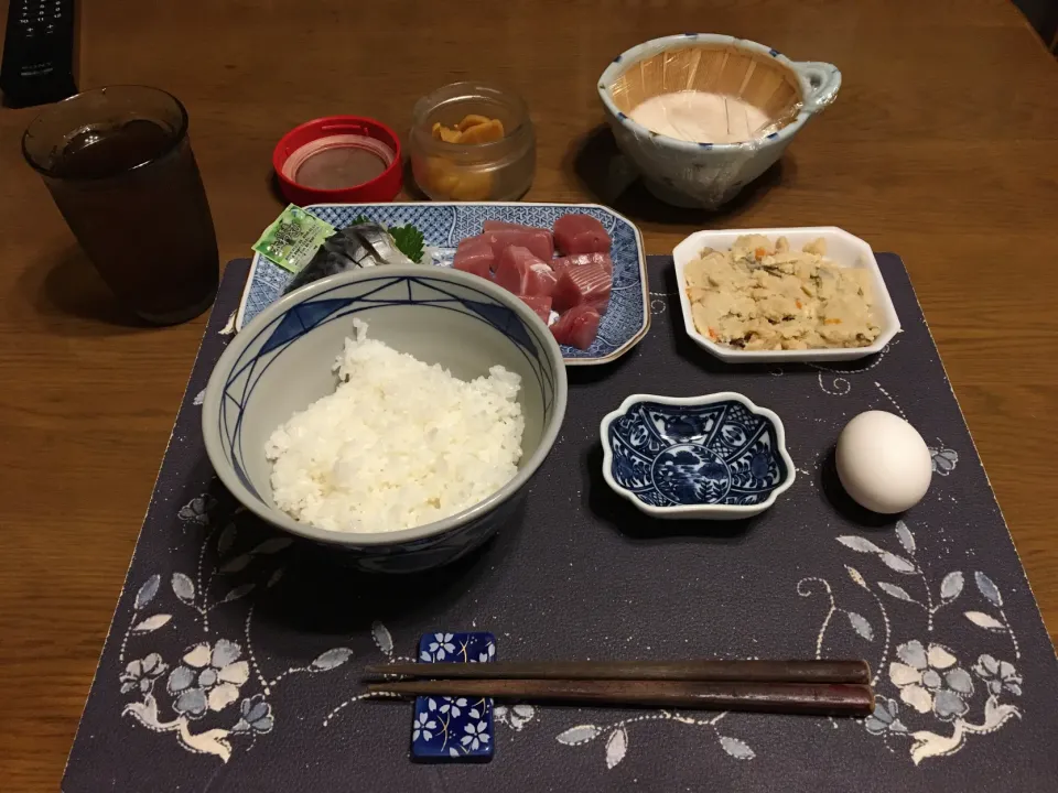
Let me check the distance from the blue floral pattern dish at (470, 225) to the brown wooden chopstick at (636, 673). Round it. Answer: approx. 0.31 meters
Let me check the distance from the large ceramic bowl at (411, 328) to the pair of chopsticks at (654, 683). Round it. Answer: approx. 0.20 meters
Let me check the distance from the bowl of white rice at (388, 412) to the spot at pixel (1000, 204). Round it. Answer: approx. 0.44 meters
